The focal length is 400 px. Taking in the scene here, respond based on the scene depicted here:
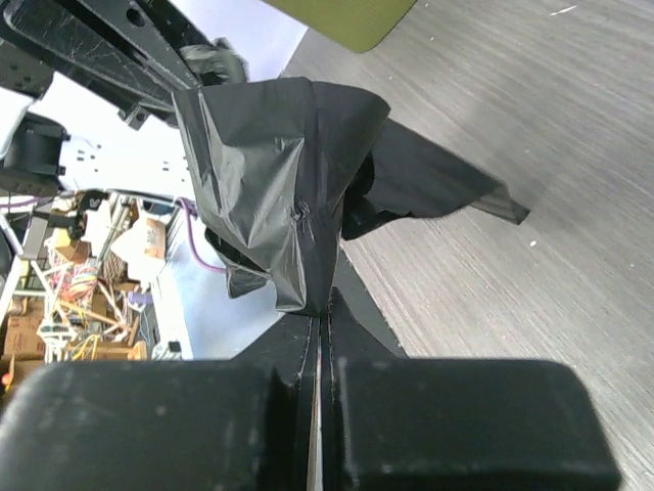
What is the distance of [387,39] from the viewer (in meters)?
0.580

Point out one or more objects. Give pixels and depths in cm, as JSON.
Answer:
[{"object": "bag", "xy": [271, 153], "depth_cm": 11.9}]

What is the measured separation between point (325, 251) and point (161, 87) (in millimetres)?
162

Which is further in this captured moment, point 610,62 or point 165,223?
point 165,223

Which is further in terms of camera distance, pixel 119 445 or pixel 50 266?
pixel 50 266

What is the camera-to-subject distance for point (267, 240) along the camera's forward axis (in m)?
0.117

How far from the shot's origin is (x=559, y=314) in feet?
1.193

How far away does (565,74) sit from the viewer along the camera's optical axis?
15.42 inches

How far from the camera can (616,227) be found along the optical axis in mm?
342

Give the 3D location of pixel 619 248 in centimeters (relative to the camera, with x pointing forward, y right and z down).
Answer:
(33.8, 24.9, 0.3)

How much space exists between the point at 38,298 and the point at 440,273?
14.322 ft

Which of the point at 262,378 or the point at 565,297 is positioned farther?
the point at 565,297

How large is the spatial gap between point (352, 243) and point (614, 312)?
0.321 meters

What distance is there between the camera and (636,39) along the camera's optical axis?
1.159 ft

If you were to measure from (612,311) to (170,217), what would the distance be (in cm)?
101.2

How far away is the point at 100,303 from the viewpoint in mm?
3397

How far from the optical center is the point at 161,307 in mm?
1030

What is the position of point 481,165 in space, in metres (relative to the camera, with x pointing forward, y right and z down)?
(0.443, 0.170, -0.089)
